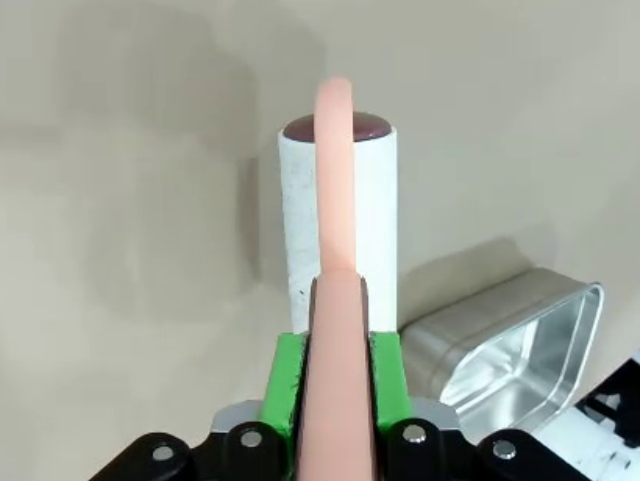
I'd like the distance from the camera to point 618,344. 0.630 meters
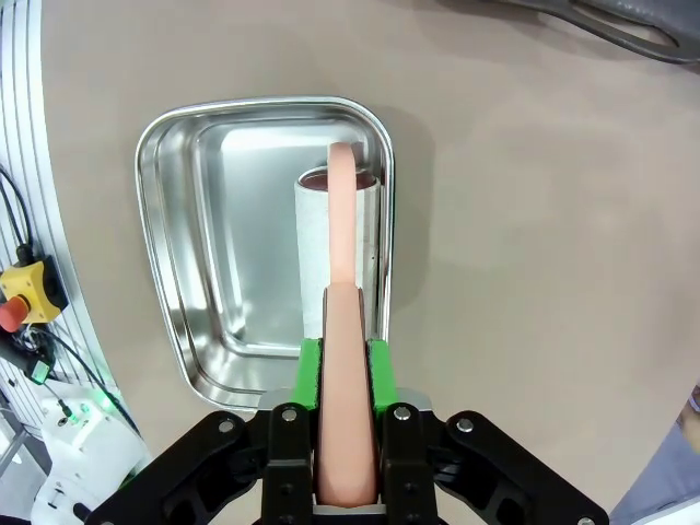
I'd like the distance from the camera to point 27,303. 0.392 meters
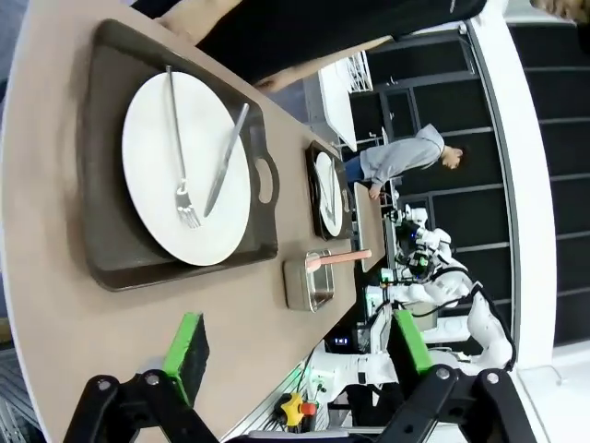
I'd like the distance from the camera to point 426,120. 3.947 meters
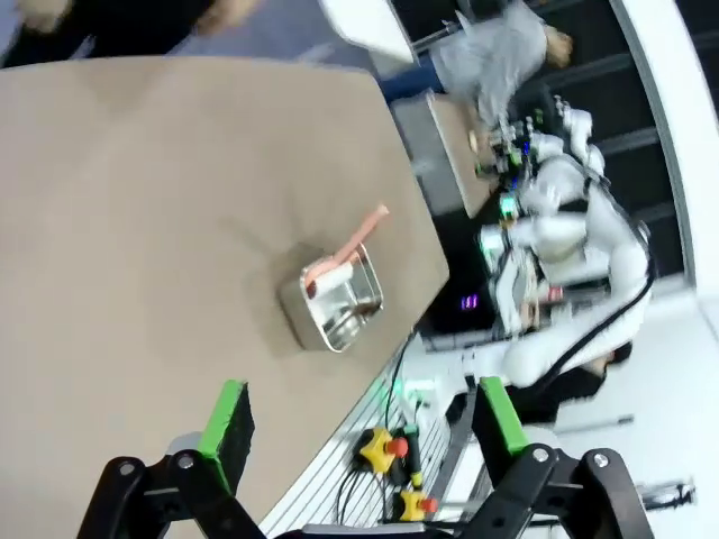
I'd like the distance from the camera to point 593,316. 0.810 meters
